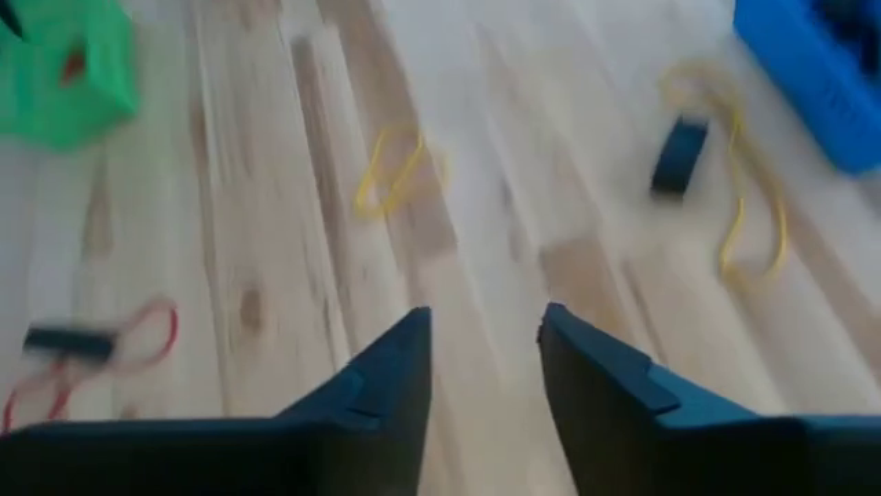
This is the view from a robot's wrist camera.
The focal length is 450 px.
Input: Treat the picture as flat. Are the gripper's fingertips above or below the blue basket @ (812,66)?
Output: The gripper's fingertips appear below the blue basket @ (812,66) in the picture.
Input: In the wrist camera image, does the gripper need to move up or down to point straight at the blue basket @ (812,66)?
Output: In the camera picture, the vertical way to aim at the blue basket is up.
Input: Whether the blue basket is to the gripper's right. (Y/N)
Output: Y
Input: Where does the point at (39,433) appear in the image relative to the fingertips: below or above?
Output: The point at (39,433) appears below the fingertips in the image.
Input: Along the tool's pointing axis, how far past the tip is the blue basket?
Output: The gripper's remaining advance to be level with the blue basket is 15.5 centimetres.
